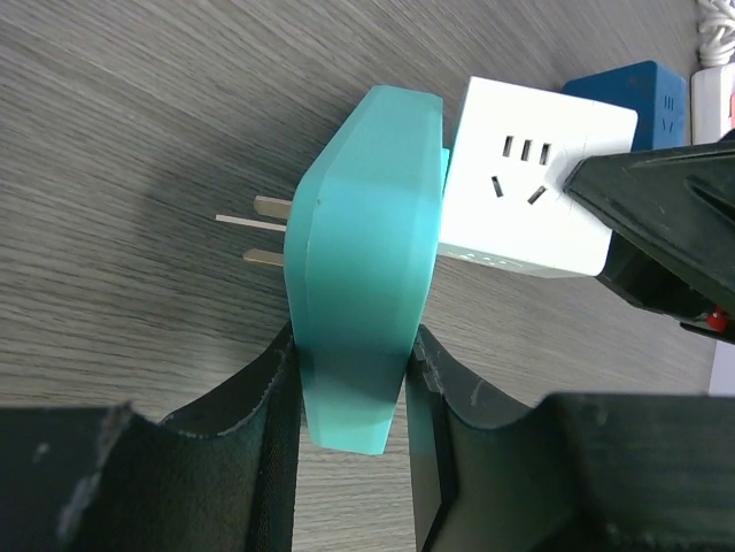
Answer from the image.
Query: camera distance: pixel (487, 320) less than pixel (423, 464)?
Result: nope
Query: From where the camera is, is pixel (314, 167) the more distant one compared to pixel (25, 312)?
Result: nope
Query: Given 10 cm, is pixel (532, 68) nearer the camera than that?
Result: nope
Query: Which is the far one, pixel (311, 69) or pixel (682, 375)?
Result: pixel (682, 375)
